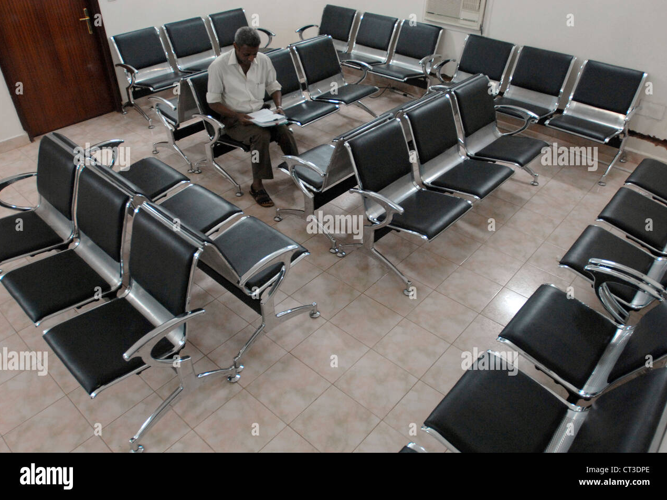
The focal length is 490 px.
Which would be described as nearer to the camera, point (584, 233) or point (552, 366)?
point (552, 366)

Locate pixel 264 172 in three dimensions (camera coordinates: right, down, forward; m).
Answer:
(-0.59, -0.67, 4.21)

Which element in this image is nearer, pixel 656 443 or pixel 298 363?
pixel 656 443

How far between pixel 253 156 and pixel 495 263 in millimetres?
2149

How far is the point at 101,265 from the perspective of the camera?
2812mm

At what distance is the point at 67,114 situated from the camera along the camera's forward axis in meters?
5.49

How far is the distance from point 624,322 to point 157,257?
2454 millimetres

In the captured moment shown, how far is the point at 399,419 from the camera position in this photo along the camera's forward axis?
2606mm

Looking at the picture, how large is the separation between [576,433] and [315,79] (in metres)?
4.13

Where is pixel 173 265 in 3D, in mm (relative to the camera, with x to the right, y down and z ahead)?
(-760, 72, 2334)

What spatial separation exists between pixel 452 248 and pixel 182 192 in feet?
6.69

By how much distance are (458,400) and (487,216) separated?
7.66 feet

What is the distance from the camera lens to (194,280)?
355 centimetres

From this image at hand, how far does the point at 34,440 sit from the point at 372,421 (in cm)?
172

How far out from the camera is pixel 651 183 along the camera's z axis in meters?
3.60

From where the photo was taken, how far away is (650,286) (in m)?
2.60

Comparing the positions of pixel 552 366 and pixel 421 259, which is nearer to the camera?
pixel 552 366

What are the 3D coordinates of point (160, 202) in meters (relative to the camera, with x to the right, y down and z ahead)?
(-1.39, -0.38, 3.95)

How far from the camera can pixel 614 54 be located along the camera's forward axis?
468 centimetres

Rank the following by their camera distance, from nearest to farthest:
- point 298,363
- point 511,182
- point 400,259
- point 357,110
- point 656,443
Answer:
1. point 656,443
2. point 298,363
3. point 400,259
4. point 511,182
5. point 357,110

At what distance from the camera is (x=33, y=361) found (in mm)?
2886

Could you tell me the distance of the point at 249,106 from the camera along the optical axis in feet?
14.2

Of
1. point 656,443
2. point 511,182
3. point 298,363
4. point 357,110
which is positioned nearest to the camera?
point 656,443
